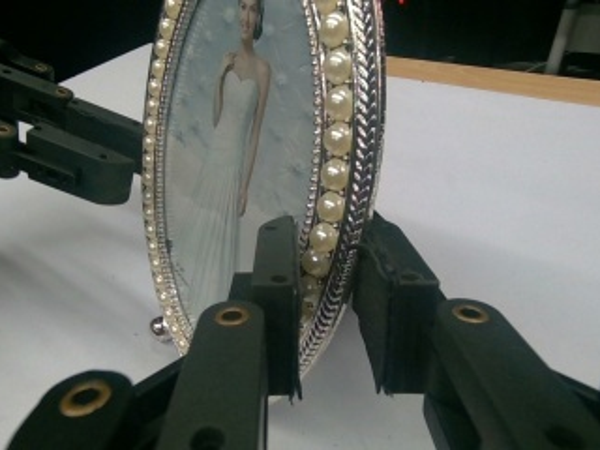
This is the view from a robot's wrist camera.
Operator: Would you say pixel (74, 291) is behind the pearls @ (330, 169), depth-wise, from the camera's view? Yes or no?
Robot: Yes
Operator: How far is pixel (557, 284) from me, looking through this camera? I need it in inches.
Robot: 7.9 in
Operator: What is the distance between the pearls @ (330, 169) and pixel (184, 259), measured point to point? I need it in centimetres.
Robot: 9.3 cm
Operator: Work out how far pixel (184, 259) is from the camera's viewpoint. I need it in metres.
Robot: 0.161 m
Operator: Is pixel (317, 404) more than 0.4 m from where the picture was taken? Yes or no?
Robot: No
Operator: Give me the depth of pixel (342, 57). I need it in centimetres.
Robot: 8.4 cm
